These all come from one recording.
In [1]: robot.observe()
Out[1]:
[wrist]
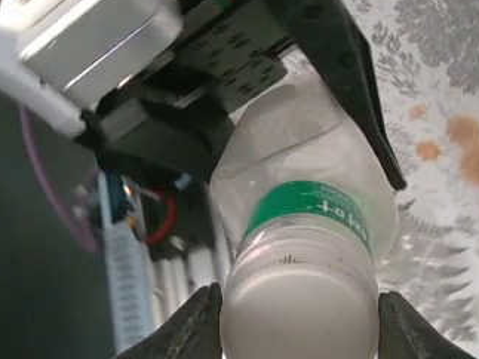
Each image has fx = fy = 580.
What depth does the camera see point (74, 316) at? 612 millimeters
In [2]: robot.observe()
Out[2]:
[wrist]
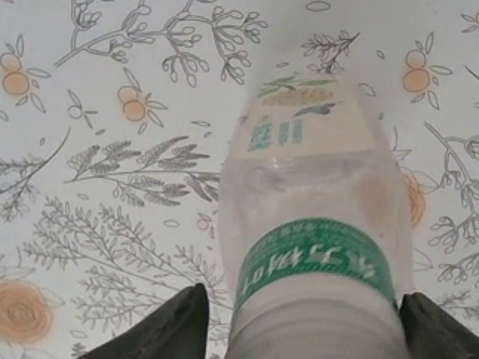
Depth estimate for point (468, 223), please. 299 millimeters
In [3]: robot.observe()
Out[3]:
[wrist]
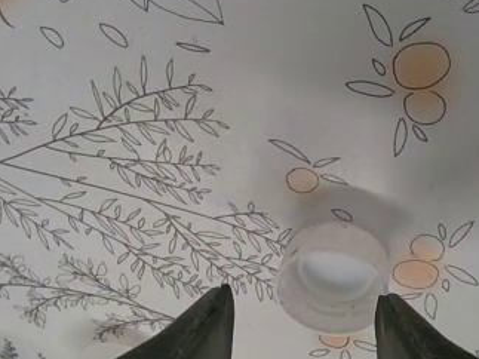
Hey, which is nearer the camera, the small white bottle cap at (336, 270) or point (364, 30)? point (364, 30)
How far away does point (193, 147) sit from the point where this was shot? 155 millimeters
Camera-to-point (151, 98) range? 150 millimeters
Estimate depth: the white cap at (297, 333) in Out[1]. 135 millimeters
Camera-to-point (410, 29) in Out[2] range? 275 millimeters
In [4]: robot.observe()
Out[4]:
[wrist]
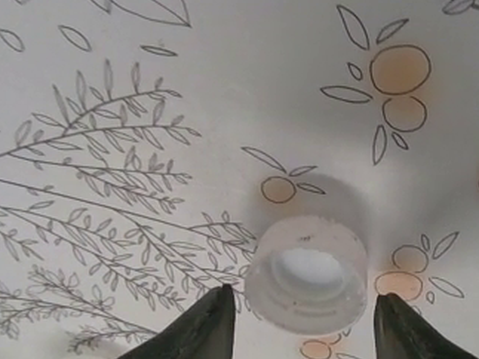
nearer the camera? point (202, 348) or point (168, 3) point (202, 348)
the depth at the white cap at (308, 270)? 144 millimeters
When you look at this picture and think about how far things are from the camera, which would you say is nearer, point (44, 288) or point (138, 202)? point (138, 202)
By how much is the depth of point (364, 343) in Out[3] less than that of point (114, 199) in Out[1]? 480 millimeters
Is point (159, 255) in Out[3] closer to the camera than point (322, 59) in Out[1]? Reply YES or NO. YES
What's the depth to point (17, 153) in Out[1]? 744 millimeters
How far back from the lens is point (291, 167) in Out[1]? 193 millimeters
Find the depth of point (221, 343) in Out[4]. 123 millimeters
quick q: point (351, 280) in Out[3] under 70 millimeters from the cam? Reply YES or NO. NO
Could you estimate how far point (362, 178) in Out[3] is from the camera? 148 millimeters
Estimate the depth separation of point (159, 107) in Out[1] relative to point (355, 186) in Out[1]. 40 millimeters
